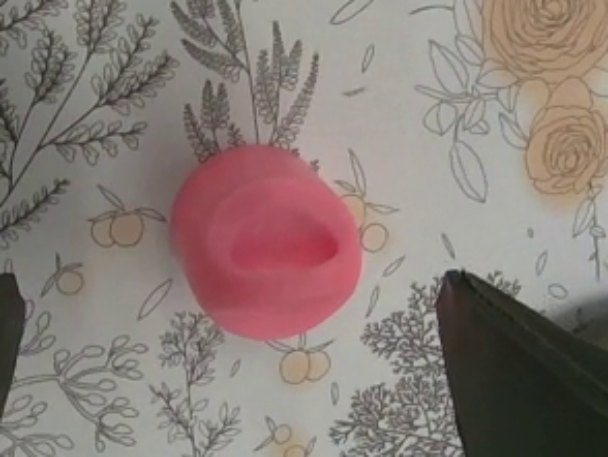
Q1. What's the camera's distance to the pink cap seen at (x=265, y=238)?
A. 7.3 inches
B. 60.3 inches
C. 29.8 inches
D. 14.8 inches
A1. A

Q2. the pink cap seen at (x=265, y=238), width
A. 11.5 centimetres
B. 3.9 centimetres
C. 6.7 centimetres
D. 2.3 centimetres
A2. B

